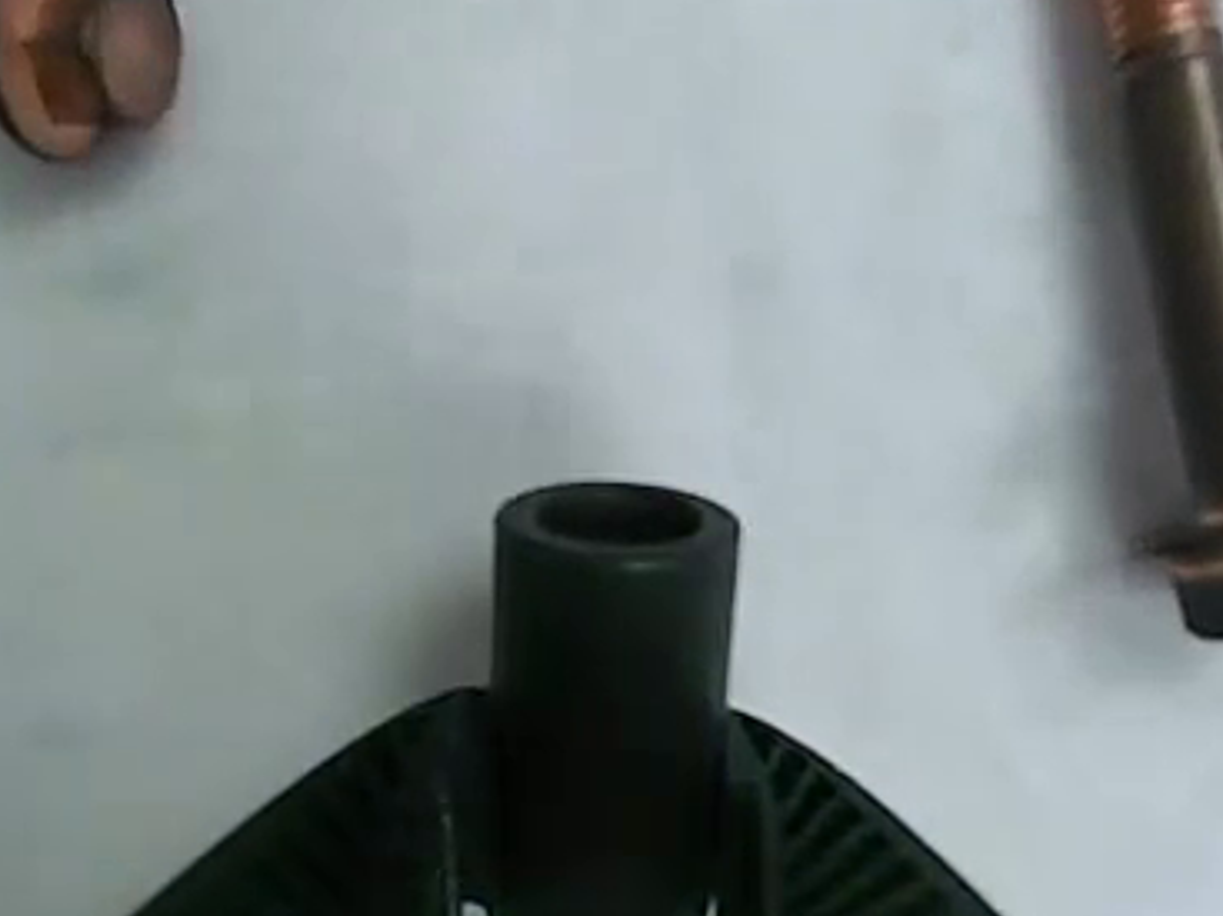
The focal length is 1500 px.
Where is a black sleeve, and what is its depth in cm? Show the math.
Position in the image: (614, 704)
Edges: (492, 725), (732, 736)
Size in pixels = sqrt((732 - 492)^2 + (736 - 725)^2) = 240 px
Physical size: about 2.0 cm
Depth = focal length * physical size / size in pixels = 1500 * 2.0 / 240 = 12.5 cm
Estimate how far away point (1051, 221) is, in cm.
13.2
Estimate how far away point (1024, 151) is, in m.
0.132
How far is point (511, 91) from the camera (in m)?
0.138
